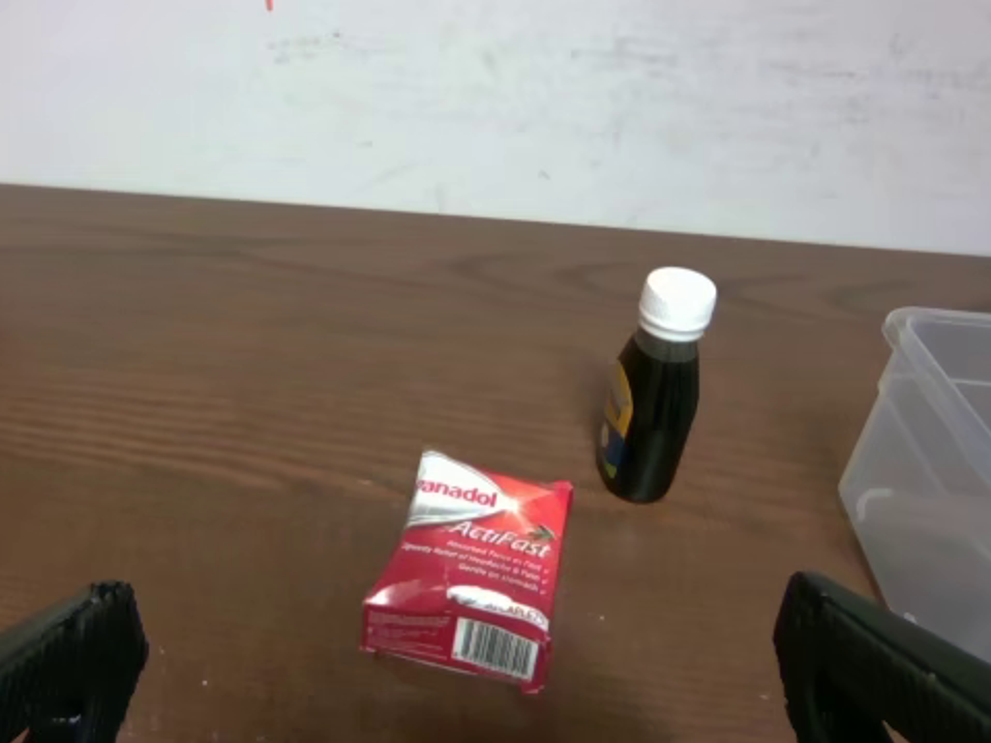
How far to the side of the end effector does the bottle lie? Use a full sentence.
Seen from the wrist camera, the bottle is offset from the fingertips by 9.1cm right.
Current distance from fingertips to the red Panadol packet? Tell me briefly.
The red Panadol packet sits 15.3cm from the gripper's fingertips.
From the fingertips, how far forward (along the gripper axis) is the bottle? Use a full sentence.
The forward offset of the bottle from the gripper's fingertips along the gripper's pointing direction is 18.6cm.
